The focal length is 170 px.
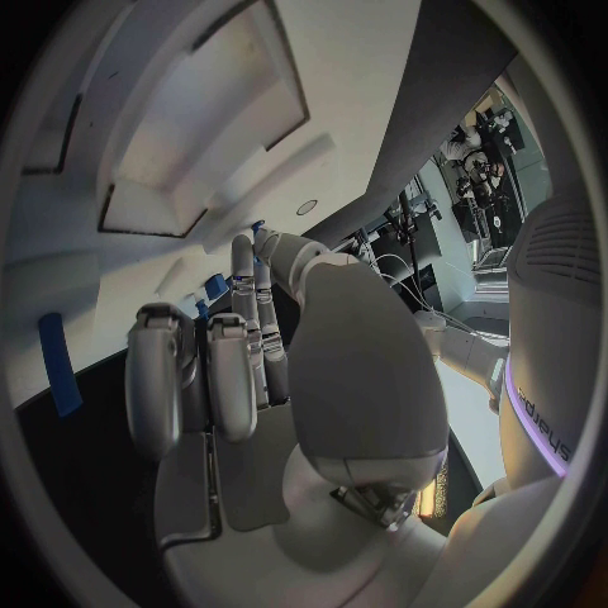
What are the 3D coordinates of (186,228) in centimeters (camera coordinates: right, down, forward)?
(-4.9, -2.6, 6.1)

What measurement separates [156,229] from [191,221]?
0.015m

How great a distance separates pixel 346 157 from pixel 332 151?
1.32 inches

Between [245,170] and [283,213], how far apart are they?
2.41 inches

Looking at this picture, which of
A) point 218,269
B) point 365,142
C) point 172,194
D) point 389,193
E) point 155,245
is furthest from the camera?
point 389,193

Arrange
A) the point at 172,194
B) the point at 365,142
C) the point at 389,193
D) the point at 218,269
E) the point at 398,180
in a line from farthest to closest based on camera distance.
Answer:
the point at 389,193 → the point at 398,180 → the point at 218,269 → the point at 365,142 → the point at 172,194

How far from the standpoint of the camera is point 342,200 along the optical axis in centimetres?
20.3

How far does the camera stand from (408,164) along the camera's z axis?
0.635 ft

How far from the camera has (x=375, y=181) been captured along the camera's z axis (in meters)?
0.212

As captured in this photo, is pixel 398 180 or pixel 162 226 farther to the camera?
pixel 398 180

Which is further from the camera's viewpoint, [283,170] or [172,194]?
[283,170]

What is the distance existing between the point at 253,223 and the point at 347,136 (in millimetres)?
85

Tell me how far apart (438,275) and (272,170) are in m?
3.259

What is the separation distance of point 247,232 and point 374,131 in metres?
0.118

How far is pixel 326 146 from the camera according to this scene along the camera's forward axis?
87 millimetres

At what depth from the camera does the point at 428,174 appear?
75.67 inches

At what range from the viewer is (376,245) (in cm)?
127.9

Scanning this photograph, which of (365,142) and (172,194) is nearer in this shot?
(172,194)

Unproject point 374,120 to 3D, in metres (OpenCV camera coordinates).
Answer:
(0.050, -0.099, 0.083)

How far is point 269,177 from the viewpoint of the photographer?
0.093 m

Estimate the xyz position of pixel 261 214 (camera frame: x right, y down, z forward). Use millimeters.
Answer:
(-28, -53, 118)

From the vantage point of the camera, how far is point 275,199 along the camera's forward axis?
0.361 feet

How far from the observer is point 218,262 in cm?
15.2
